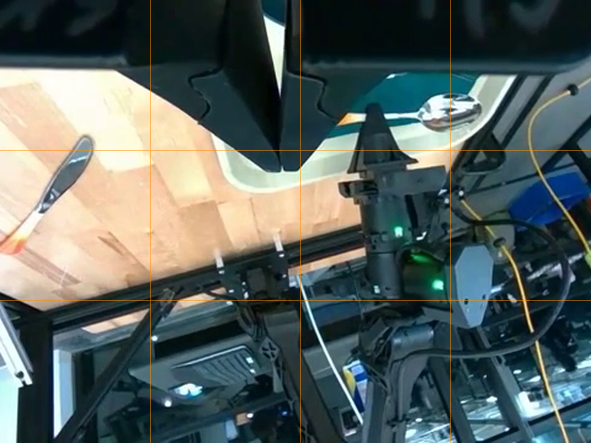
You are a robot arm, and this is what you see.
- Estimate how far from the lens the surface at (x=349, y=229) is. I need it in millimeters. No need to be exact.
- about 762 mm
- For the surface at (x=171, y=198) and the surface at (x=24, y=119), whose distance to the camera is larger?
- the surface at (x=171, y=198)
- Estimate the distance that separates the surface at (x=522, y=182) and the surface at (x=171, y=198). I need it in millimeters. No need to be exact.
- about 3355 mm
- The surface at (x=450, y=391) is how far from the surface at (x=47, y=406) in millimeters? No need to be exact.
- about 903 mm
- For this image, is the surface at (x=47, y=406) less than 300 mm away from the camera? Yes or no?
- no
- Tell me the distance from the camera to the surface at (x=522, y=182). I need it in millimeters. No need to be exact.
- about 3159 mm
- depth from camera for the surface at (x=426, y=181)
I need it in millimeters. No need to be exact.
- about 345 mm
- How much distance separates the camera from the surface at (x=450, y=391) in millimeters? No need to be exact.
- about 1036 mm
